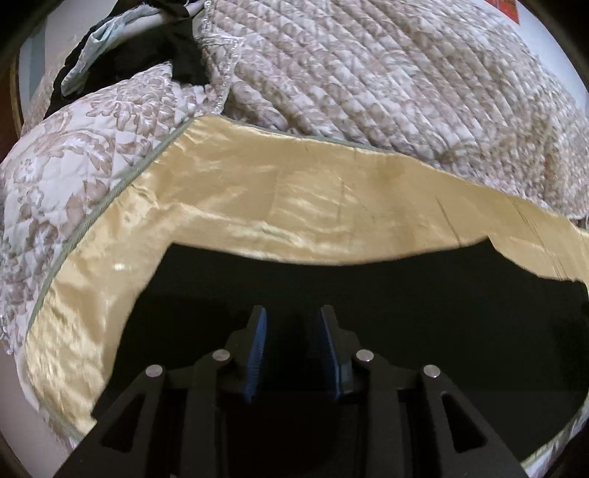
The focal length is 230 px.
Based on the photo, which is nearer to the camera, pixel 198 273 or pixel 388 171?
pixel 198 273

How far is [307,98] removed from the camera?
1.129ft

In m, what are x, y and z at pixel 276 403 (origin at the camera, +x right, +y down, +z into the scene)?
(-0.008, 0.085, 0.106)

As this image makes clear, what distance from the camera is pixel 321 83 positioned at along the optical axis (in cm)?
32.7

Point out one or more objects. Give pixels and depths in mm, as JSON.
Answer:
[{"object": "gold satin sheet", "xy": [294, 191], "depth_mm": 248}, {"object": "black pants", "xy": [405, 294], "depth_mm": 159}, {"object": "quilted floral blanket", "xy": [368, 74], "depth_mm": 303}]

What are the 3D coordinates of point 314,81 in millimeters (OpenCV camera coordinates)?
(43, -313, 326)

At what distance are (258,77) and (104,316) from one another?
430 millimetres

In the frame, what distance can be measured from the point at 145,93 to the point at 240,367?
0.358 m

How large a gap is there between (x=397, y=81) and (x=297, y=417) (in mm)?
502

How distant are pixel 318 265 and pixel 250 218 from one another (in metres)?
0.082

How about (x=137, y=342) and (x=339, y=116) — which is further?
(x=339, y=116)

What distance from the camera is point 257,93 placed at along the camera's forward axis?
343mm

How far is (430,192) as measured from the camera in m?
0.276

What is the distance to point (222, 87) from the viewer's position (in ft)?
1.076

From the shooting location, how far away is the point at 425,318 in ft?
0.466

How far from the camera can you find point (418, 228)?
0.721ft

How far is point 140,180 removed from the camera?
213 mm

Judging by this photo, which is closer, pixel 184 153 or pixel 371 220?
pixel 371 220
